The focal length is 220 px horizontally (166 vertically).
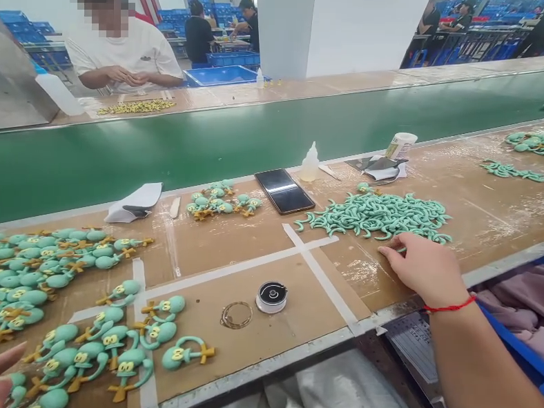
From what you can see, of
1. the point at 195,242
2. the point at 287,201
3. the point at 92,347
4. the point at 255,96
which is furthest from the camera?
the point at 255,96

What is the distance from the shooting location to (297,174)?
518 millimetres

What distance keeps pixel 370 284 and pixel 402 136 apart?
1.504 ft

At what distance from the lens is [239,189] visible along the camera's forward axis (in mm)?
482

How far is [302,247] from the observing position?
35.9 cm

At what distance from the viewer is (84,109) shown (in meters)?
0.921

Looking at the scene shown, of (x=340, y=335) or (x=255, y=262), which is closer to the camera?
(x=340, y=335)

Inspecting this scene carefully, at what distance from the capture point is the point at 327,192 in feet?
1.551

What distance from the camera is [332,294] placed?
294mm

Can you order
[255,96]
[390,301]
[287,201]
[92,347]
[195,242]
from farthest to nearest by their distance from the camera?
[255,96], [287,201], [195,242], [390,301], [92,347]

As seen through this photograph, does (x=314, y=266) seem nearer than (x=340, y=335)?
No

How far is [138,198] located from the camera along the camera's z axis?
464 millimetres

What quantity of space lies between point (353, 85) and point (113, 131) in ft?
4.033

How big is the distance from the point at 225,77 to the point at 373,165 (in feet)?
5.515

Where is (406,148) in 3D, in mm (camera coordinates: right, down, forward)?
(321, -176, 526)

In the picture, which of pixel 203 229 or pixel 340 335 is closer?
pixel 340 335

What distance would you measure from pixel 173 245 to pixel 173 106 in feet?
2.903

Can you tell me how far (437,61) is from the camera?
4.256m

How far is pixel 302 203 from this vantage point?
0.436 metres

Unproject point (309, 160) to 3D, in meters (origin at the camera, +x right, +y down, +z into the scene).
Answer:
(0.080, -0.119, 0.465)

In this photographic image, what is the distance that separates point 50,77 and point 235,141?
81.9 cm

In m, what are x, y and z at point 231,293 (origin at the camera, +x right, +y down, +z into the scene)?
(-0.056, 0.165, 0.296)

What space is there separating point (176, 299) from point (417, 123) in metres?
1.881
